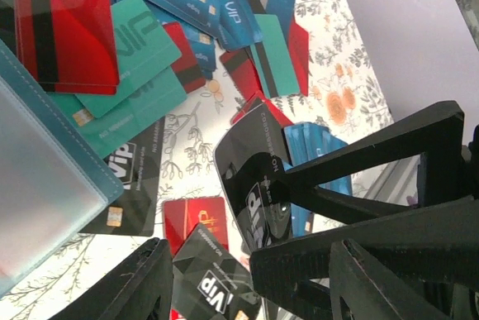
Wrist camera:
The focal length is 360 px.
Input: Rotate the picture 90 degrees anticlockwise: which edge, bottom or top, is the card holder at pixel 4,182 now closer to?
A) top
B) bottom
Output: B)
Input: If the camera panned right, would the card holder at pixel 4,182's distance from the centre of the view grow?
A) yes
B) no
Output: A)
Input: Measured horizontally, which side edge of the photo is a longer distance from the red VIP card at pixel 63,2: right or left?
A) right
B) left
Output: A)
